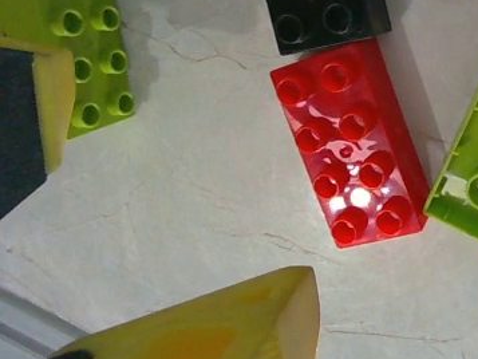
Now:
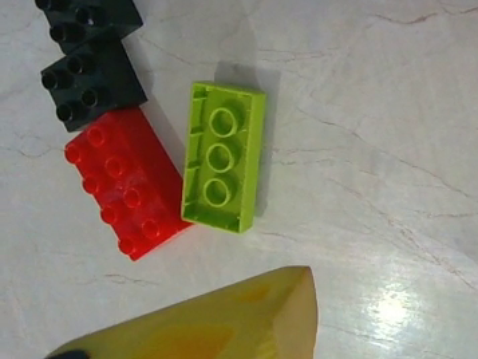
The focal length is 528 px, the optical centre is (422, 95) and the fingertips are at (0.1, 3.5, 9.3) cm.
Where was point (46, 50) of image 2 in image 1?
out of view
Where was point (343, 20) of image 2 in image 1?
out of view
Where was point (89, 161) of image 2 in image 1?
[312, 107]
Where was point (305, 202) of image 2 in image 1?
out of view
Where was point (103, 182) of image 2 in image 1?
[323, 139]
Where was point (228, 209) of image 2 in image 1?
out of view
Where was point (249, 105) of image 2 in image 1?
out of view
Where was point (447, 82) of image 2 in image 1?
out of view
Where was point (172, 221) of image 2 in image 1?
[410, 214]
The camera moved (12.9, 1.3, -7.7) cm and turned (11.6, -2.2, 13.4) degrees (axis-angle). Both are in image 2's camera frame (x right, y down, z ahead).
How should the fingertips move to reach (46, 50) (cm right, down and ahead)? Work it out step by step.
In image 1: out of view, so can't triangulate
Depth by eye ≈ 26.4 cm
Right of the camera ≈ -19.1 cm
Down from the camera ≈ -2.3 cm
From the fingertips = (right, down, depth) - fingertips = (-19.1, -2.3, 26.4) - (0.1, 3.5, 9.3) = (-19.2, -5.8, 17.1) cm
Between the fingers? no
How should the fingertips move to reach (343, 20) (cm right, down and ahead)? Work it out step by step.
In image 1: out of view, so can't triangulate
Depth by eye ≈ 22.5 cm
Right of the camera = (x - centre x) × depth / focal length = (343 - 422) × 22.5 / 528 = -3.4 cm
Down from the camera = (y - centre y) × depth / focal length = (20 - 95) × 22.5 / 528 = -3.2 cm
From the fingertips = (right, down, depth) - fingertips = (-3.4, -3.2, 22.5) - (0.1, 3.5, 9.3) = (-3.5, -6.7, 13.2) cm
Between the fingers? no
